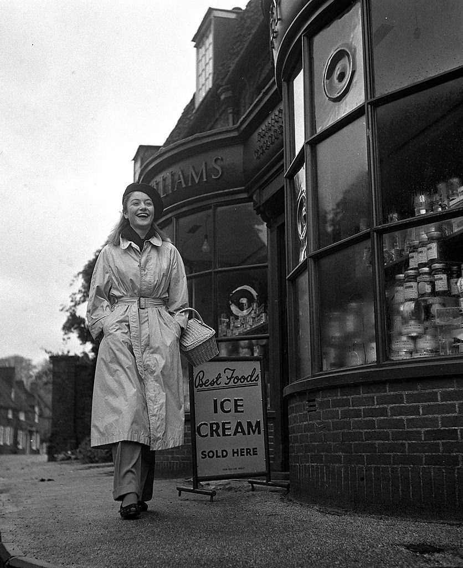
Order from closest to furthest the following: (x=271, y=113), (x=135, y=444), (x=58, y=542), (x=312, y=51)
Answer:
(x=58, y=542) < (x=135, y=444) < (x=312, y=51) < (x=271, y=113)

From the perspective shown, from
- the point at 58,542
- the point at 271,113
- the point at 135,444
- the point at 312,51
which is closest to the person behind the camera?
the point at 58,542

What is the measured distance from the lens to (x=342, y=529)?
4141mm

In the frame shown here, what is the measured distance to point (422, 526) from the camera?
414 centimetres

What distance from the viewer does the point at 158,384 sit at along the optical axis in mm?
5129

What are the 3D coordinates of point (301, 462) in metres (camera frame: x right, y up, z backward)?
(0.50, -1.27, -5.52)

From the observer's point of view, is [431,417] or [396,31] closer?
[431,417]

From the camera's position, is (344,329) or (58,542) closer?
(58,542)

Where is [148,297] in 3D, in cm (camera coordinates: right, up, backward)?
(-58, -10, -546)

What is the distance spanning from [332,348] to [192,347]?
3.23ft

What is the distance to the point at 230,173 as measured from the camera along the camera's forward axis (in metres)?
9.97

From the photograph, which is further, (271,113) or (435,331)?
(271,113)

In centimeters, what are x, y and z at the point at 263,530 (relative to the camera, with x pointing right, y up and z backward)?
(18, -135, -423)

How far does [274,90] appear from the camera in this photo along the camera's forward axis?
846 centimetres

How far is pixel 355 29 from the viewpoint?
5.52 metres

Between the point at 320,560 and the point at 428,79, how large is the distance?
10.1 ft

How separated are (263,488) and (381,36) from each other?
3904mm

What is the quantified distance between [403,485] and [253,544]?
3.55 feet

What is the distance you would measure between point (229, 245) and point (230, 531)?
19.8 feet

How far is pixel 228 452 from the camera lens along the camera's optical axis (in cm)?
658

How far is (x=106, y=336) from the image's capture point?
5234 millimetres

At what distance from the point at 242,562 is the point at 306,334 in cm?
264

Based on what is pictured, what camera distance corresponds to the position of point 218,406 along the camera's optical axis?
6.68 m
